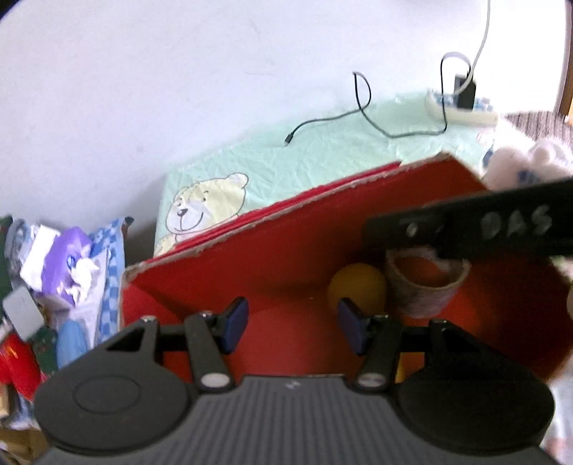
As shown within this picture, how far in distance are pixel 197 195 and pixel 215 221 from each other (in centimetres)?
8.8

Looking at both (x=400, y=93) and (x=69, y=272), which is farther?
(x=400, y=93)

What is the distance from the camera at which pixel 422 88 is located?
1.779ft

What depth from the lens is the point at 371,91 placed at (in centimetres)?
52.4

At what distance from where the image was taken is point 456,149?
0.39 metres

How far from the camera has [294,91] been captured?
48.5cm

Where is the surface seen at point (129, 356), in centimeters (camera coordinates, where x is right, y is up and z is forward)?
(-4.9, -3.5, 6.2)

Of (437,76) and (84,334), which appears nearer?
(84,334)

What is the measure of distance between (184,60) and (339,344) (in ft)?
1.67

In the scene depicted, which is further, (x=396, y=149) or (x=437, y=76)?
(x=437, y=76)

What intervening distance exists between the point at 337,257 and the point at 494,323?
177 mm

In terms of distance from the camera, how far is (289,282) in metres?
0.26

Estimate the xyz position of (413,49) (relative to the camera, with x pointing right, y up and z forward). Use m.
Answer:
(0.275, 0.438, 0.460)

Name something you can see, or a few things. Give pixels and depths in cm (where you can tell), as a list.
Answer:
- open box [287,258]: 22.5 cm
- yellow ball [358,286]: 22.3 cm
- crinkled mint sheet [322,157]: 43.9 cm
- paper cup [426,286]
- thin black cable [362,105]

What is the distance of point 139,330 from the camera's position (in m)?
0.08

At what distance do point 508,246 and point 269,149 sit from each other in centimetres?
44.6

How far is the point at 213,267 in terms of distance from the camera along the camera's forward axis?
204 mm

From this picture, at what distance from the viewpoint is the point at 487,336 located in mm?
203
